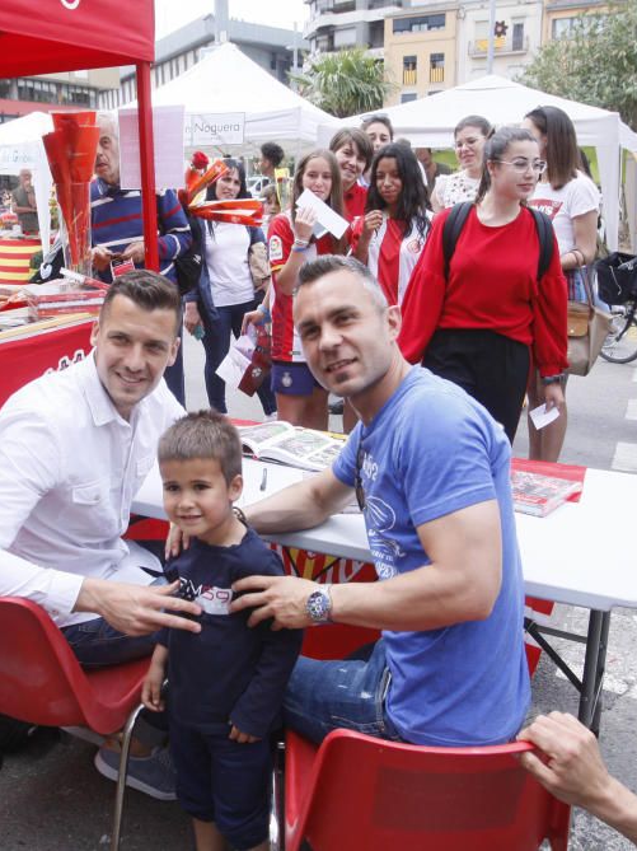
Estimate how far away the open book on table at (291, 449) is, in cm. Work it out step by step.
Edge pixels: (238, 428), (339, 452)
Real size: about 37.9 cm
Apparent size = sqrt((339 - 238)^2 + (452 - 428)^2) = 104 px
Focal length: about 810 px
Depth = focal length * real size / apparent size = 810 * 37.9 / 104 = 295.2 cm
